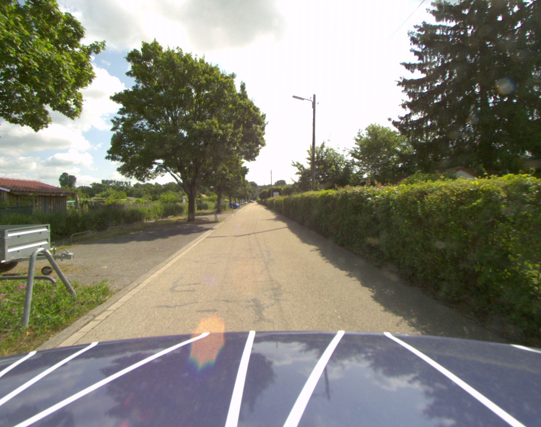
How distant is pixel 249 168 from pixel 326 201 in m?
25.5

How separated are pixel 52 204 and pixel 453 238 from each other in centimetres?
1868

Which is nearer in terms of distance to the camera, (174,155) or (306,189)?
(174,155)

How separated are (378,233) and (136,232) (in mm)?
12519

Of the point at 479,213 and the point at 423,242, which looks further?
the point at 423,242

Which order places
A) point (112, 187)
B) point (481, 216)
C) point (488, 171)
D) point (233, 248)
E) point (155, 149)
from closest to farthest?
point (481, 216), point (233, 248), point (155, 149), point (488, 171), point (112, 187)

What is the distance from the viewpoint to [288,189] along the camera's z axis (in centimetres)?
5621

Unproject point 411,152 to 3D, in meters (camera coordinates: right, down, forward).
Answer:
(10.98, -4.86, 21.27)

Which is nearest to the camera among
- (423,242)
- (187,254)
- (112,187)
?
(423,242)

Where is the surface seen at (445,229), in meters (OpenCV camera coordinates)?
(2.36, 0.21, 3.76)

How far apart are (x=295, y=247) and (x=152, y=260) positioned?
440 cm

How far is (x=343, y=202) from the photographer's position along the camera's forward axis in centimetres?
796

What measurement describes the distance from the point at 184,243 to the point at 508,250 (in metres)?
9.25

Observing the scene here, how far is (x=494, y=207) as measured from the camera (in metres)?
3.16

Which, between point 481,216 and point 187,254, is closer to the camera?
point 481,216

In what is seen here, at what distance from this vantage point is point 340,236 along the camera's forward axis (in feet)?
27.3

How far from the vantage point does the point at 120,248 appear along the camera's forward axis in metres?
9.29

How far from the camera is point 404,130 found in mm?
18940

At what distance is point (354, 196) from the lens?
7.15 m

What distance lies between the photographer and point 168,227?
1598 cm

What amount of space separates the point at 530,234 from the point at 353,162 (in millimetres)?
19093

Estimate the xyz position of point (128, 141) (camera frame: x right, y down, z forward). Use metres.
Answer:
(-7.59, -3.85, 13.34)

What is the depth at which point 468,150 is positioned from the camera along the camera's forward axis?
17.2m
